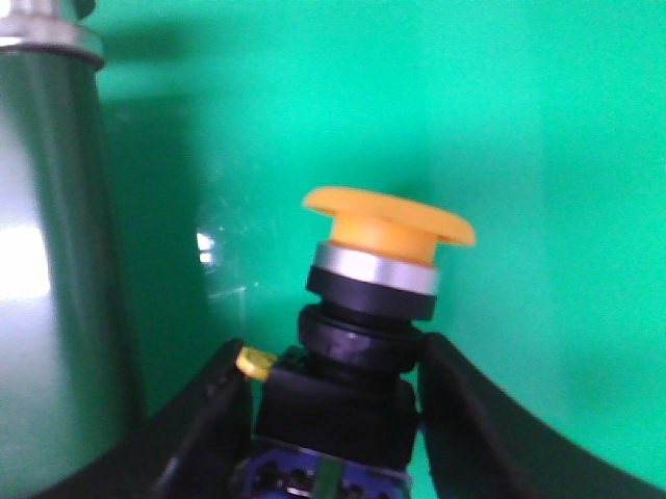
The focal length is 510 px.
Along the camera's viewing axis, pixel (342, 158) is 0.169 metres out.
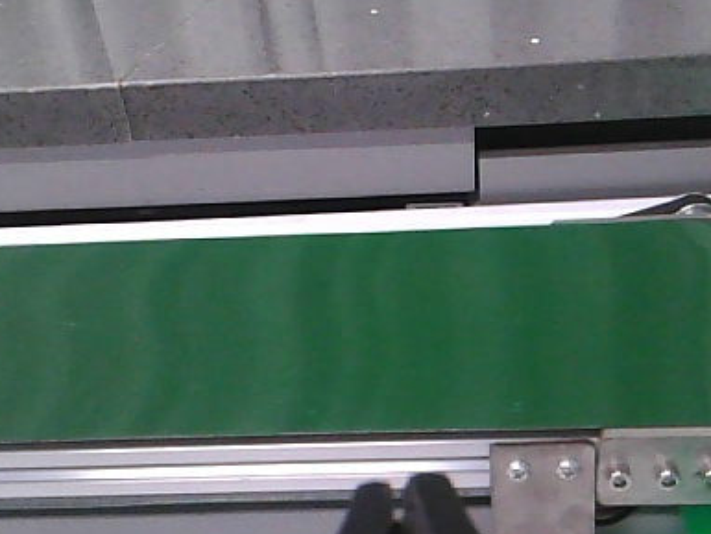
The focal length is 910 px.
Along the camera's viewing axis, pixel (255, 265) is 0.405 metres out.
